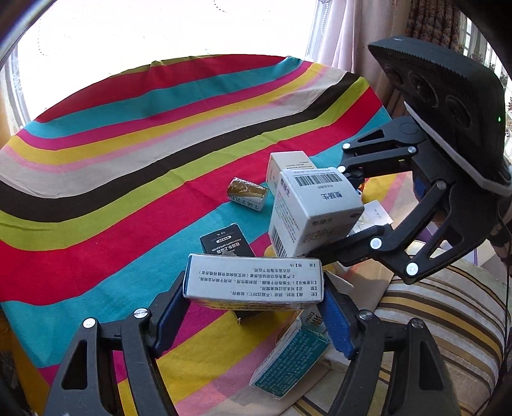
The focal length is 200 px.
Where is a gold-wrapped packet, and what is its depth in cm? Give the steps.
Location: (247, 194)
Edges: (228, 187), (265, 200)
Apparent size = sqrt((265 - 228)^2 + (200 - 187)^2) = 39 px
Real size: about 4.8 cm
Distance from the camera = focal length * real size / apparent size = 200 * 4.8 / 39 = 24.6 cm
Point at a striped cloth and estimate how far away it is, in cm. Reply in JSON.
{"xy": [128, 179], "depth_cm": 26.0}
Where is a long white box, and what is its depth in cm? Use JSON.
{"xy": [253, 282], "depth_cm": 9.7}
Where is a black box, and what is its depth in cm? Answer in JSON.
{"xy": [227, 242], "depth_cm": 17.5}
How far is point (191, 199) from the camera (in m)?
0.251
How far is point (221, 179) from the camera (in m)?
0.278
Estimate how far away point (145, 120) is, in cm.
35.7
